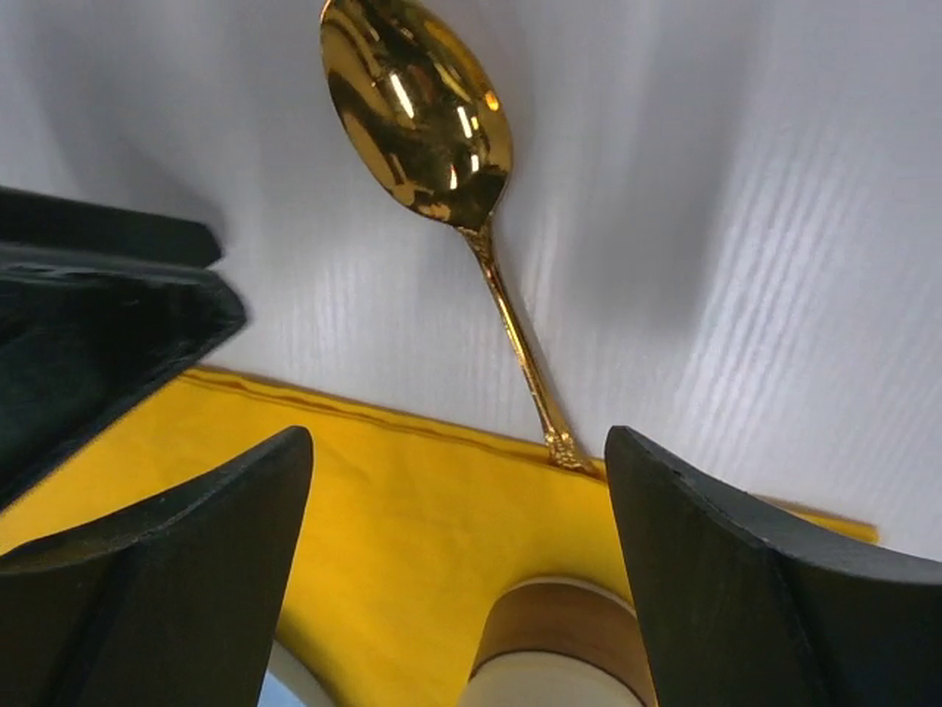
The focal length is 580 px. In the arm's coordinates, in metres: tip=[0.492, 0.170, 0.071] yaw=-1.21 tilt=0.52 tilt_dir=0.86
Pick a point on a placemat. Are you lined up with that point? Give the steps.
Placemat: pixel (383, 530)
Going straight down, the gripper lands at: (498, 358)
Error right in the picture ≈ -0.046 m
Error up in the picture ≈ -0.086 m
Picture right, in the arm's axes = (cos(yaw), sin(yaw)) = (cos(-1.21), sin(-1.21)) = (0.353, -0.936)
Picture up, in the arm's axes = (-sin(yaw), cos(yaw)) = (0.936, 0.353)
Move = error right · picture right + error up · picture up = -0.046 · (0.353, -0.936) + (-0.086) · (0.936, 0.353) = (-0.097, 0.013) m
Target = tip + move = (0.492, 0.170) + (-0.097, 0.013) = (0.395, 0.183) m
Distance to move = √((-0.097)² + 0.013²) = 0.098 m
Lined up (within 0.02 m)? 0.098 ≥ 0.02, so no
